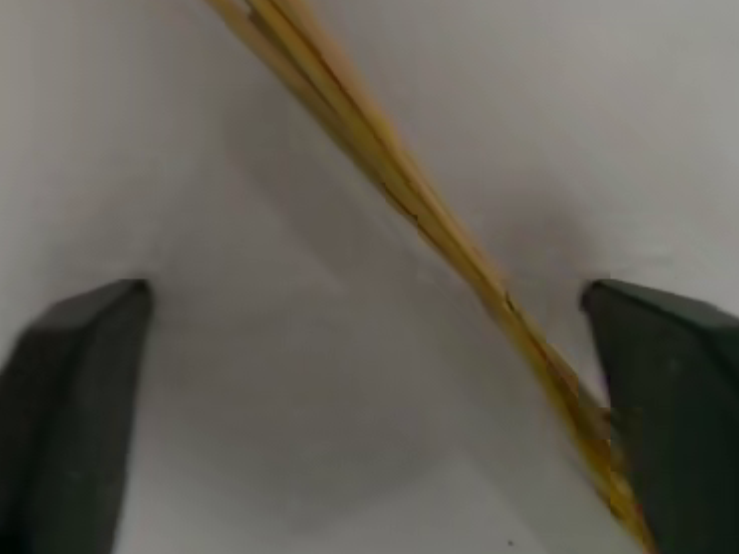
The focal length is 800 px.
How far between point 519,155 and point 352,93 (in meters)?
0.024

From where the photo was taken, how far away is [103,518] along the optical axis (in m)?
0.080

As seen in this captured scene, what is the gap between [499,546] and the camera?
0.109 m

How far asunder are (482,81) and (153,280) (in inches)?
2.01

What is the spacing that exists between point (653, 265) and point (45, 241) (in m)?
0.082

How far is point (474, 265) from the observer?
108 millimetres

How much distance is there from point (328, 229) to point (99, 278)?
31 mm

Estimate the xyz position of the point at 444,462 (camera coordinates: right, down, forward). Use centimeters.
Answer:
(1.0, 2.5, 10.9)

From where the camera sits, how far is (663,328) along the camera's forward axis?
0.088 meters

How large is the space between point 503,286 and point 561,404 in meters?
0.018

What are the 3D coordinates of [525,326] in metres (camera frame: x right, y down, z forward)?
(0.021, 0.007, 0.110)

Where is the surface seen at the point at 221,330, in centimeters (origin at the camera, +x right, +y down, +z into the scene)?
(-2.0, 0.7, 10.4)

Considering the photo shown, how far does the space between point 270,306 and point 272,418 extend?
0.015 meters

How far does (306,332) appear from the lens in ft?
0.347

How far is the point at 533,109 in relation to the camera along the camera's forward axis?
0.354 feet

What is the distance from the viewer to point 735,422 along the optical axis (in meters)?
0.075

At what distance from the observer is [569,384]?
0.363 feet

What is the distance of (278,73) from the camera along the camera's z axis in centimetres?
10.1
